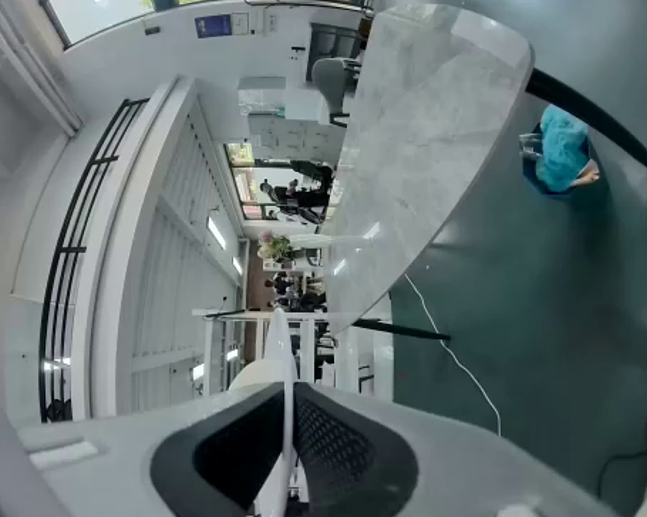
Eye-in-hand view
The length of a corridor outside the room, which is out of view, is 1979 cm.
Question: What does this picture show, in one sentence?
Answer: It is a sideways, wide-angle view of a bright indoor room with a marble-patterned table, a green floor and part of a gripper at the bottom edge.

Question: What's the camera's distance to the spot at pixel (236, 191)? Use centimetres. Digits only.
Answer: 494

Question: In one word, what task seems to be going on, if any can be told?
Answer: Unclear

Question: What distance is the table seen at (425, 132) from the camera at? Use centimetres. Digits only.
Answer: 35

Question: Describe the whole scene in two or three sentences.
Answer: The camera is turned on its side, so the room appears rotated, with a pale marble-look table on dark legs standing on a green floor. A dark bin holding something bright blue sits on the floor, and a white cable runs across it. White walls, windows, a chair, flowers and a busy background area are also visible, with black and white gripper parts at the bottom.

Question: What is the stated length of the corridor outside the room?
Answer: 1979 cm

